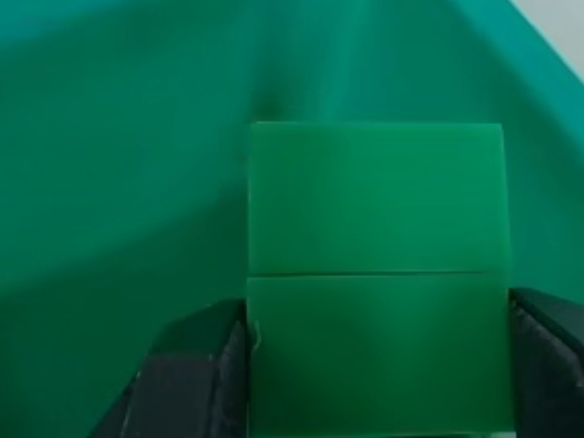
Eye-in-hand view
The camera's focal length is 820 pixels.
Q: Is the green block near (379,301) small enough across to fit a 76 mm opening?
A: Yes.
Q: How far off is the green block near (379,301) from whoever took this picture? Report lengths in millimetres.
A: 94
